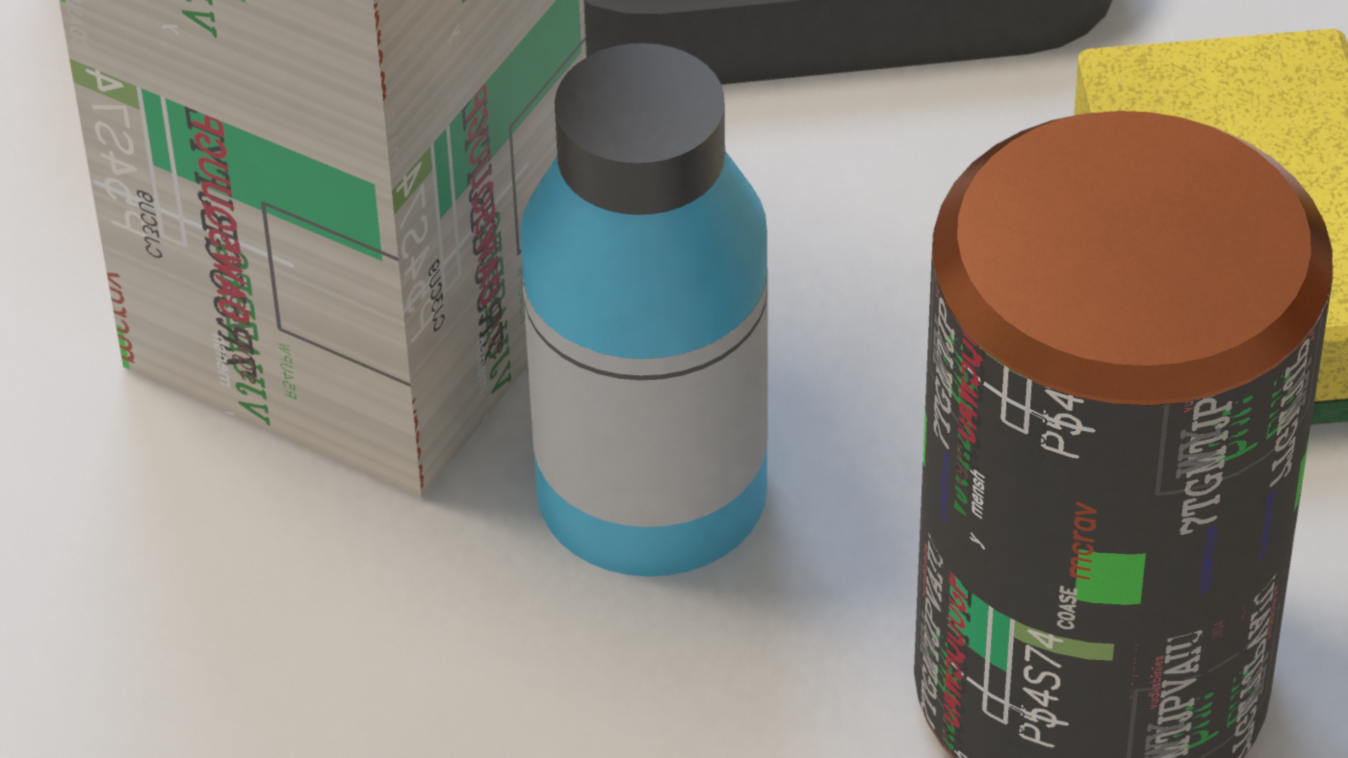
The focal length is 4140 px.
farther-by the surface at (521, 338) vs the can at (1114, 440): 6 inches
closest between the surface at (880, 258) and the surface at (984, 168): the surface at (984, 168)
camera range to the surface at (580, 368): 30 inches
the bottle at (646, 319) distance from viewpoint: 29 inches
the surface at (1071, 510) depth from viewpoint: 27 inches
the surface at (338, 609) depth value: 31 inches
